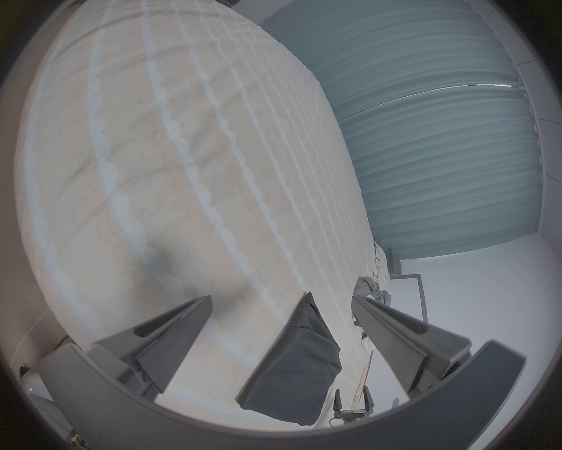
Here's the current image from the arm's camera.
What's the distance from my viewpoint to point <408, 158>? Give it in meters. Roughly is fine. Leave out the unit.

1.07

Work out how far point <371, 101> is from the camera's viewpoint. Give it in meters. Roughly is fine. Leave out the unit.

1.00

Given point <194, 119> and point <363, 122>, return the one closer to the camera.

point <194, 119>

